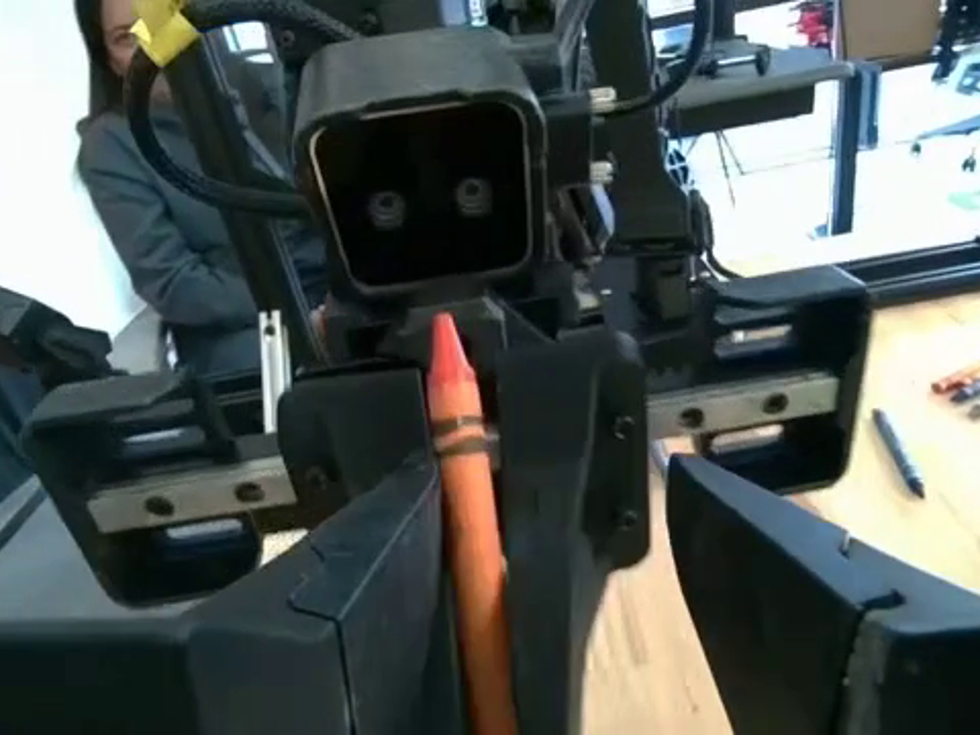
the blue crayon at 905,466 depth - 43.9 cm
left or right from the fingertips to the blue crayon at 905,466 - right
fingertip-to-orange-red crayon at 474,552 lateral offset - left by 1.5 cm
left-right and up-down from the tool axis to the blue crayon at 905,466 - right by 25.7 cm, down by 16.0 cm
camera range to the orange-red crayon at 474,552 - 10.0 cm
